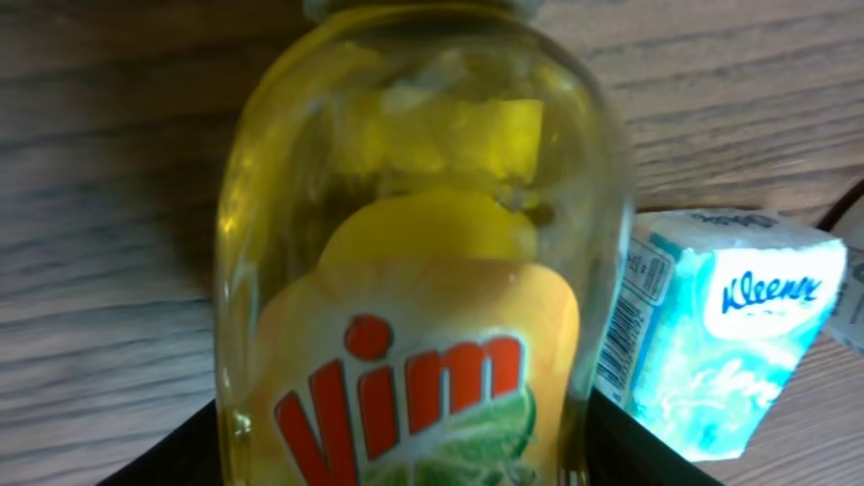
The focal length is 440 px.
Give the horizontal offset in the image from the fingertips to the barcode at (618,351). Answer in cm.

right: 5.0 cm

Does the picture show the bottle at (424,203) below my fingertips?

nope

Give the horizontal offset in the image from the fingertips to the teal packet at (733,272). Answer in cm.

right: 6.7 cm

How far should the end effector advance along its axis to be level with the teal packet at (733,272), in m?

0.013 m

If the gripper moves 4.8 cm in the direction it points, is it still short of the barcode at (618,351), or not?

nope

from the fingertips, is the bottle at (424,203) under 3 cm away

nope

